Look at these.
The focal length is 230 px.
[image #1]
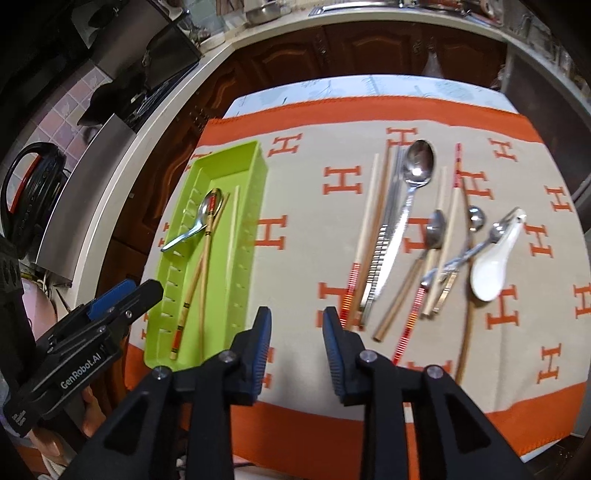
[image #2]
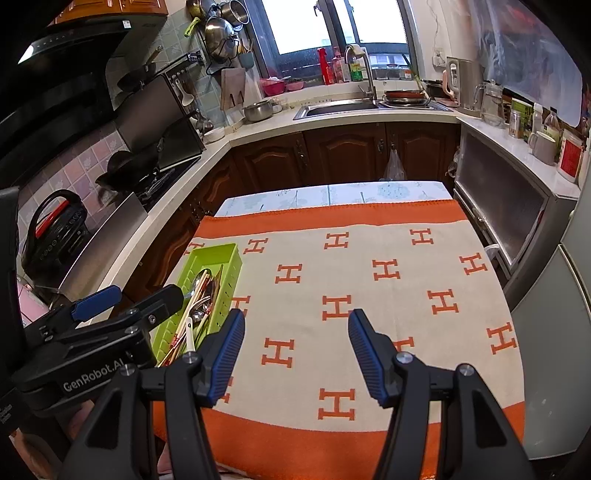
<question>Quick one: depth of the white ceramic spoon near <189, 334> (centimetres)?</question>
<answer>32.2 cm.</answer>
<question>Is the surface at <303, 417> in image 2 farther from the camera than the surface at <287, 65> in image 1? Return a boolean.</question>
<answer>False</answer>
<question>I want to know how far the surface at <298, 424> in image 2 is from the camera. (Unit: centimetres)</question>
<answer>22.8 cm.</answer>
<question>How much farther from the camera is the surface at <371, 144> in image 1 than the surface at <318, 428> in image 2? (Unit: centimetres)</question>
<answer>5.1 cm.</answer>
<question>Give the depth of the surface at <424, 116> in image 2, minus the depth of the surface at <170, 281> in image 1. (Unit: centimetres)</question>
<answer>47.3 cm.</answer>
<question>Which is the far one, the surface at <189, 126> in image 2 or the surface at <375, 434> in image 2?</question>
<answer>The surface at <189, 126> in image 2.</answer>
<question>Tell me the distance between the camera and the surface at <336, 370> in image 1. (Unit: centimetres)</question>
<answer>8.0 cm.</answer>
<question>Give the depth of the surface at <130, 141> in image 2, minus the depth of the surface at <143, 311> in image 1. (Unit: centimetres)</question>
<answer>68.4 cm.</answer>
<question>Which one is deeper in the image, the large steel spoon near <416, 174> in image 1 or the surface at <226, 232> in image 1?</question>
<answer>The surface at <226, 232> in image 1.</answer>
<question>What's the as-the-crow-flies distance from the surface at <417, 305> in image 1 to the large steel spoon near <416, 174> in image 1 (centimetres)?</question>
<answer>14.7 cm.</answer>
